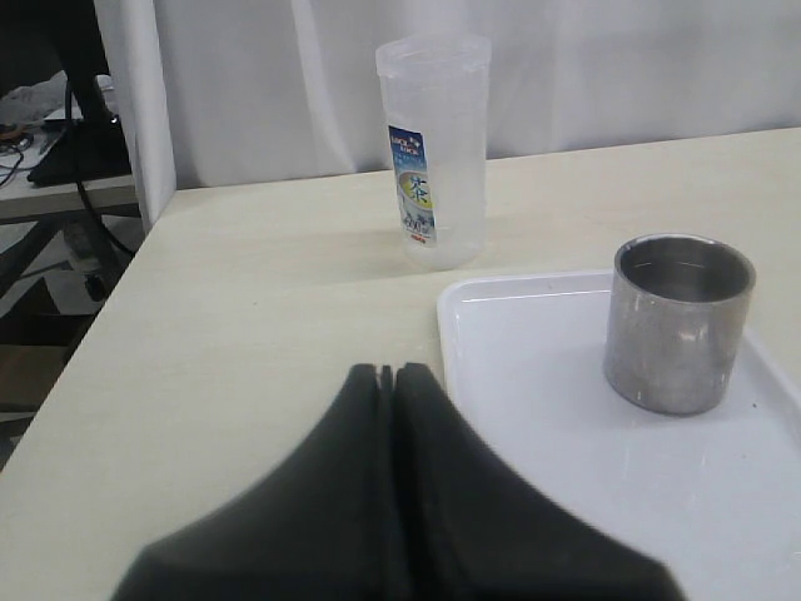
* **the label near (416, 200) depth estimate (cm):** 47.5
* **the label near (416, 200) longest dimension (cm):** 9.3
